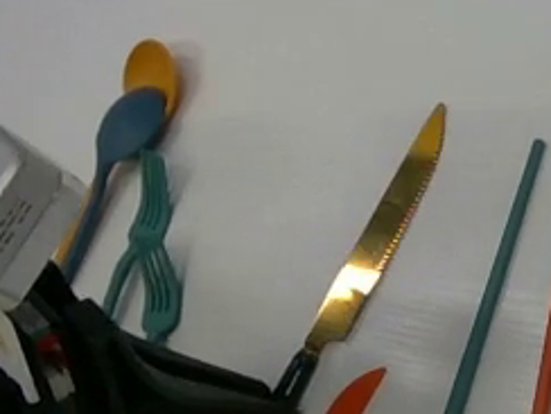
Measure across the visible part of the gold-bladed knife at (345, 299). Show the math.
True span ~ 12.8 cm
Endpoints: (290, 398), (444, 124)
Span in pixels = sqrt((444 - 290)**2 + (398 - 124)**2) = 314 px
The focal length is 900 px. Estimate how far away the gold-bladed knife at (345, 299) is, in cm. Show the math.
Distance = focal length * true span / span in pixels = 900 * 12.8 / 314 = 36.7 cm
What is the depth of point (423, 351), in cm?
34.6
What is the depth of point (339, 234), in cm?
37.9
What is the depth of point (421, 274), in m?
0.35
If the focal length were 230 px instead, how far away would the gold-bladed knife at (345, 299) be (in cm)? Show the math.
Distance = focal length * true span / span in pixels = 230 * 12.8 / 314 = 9.4 cm
